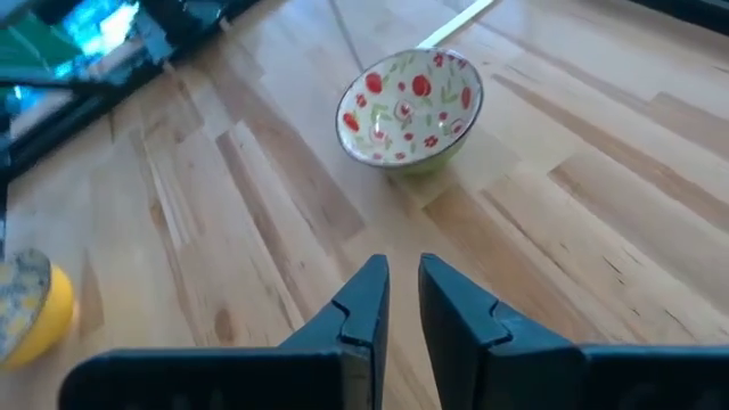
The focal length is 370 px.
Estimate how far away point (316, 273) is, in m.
0.316
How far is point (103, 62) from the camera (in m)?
0.632
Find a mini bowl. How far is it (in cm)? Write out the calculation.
Position in the image: (47, 318)
Edges: (37, 251), (37, 357)
Size in the image = 357 - 251 = 106 px
Physical size ≈ 10.4 cm
Distance from the camera = focal length * physical size / size in the image = 370 * 10.4 / 106 = 36.3 cm
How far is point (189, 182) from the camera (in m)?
0.425
